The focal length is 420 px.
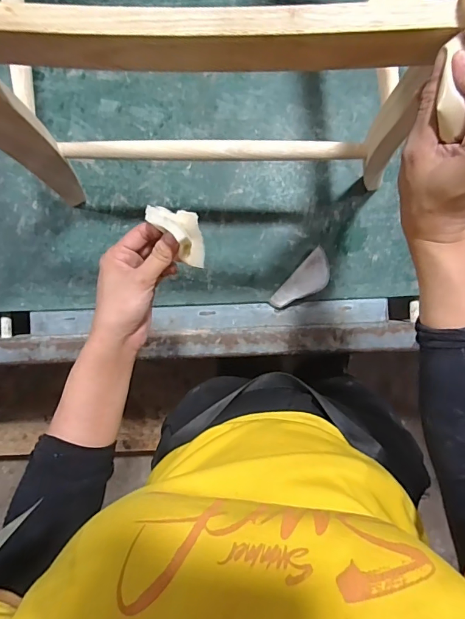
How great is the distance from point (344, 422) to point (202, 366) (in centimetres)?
86.8

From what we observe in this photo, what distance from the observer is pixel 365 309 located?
0.70 metres

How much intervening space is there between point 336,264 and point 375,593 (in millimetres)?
543

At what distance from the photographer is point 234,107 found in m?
0.69

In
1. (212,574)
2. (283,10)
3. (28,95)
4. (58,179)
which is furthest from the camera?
(58,179)

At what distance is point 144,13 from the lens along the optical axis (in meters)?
0.29

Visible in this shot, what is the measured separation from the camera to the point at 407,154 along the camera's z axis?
1.000ft

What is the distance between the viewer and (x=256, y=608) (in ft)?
0.67

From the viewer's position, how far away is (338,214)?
693 mm

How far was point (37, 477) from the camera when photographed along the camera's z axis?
1.282 ft

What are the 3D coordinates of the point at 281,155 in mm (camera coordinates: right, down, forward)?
(62, -196, 538)

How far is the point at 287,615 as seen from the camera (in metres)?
0.20

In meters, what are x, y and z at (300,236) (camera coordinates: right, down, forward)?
(0.112, -0.120, 0.695)

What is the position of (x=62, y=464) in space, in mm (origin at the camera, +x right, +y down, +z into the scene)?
(-156, 142, 387)

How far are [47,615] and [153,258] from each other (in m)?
0.28

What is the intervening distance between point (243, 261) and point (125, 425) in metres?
0.86

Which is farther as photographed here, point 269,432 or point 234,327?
point 234,327

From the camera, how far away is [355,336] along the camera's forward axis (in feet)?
2.27

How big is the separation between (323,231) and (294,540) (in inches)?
21.43

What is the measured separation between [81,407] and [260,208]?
0.44 m

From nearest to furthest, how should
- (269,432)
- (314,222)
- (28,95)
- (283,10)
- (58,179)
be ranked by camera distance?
(283,10) → (269,432) → (28,95) → (58,179) → (314,222)

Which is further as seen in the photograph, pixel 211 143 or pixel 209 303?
pixel 209 303

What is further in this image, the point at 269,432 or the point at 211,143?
the point at 211,143
